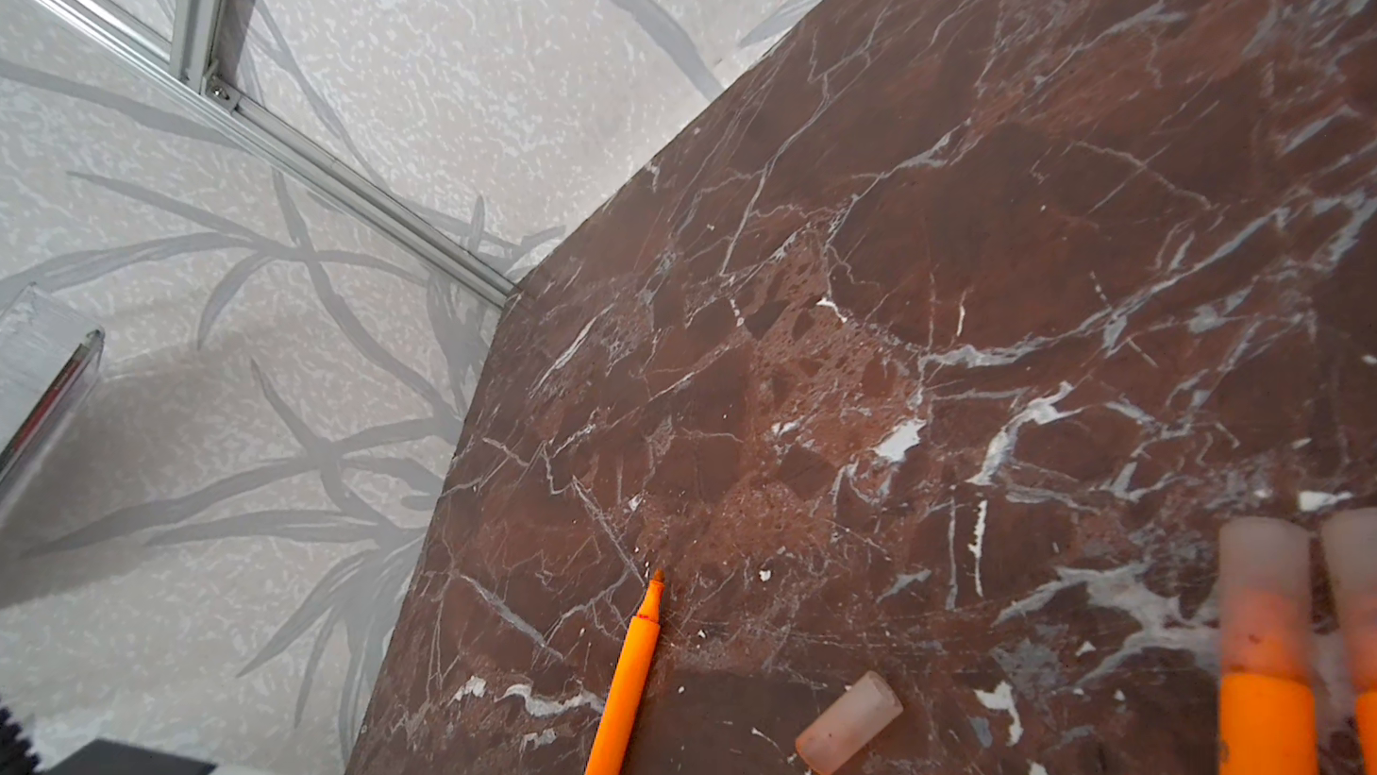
If a depth image from this camera shows near things brighter, would the orange pen at (646, 625) appear brighter than the pen cap at (1262, 550)? no
If the robot finishes with the pen cap at (1262, 550) and moves on to the orange pen at (646, 625), is its sideways motion in the image to the right or left? left
Which side of the pen cap at (1262, 550) is the inner side, facing the orange pen at (646, 625), in the image, left or right? left
Flicking between left and right images of a stereo camera here, which would appear to jump more: the orange pen at (646, 625) or the pen cap at (1262, 550)? the pen cap
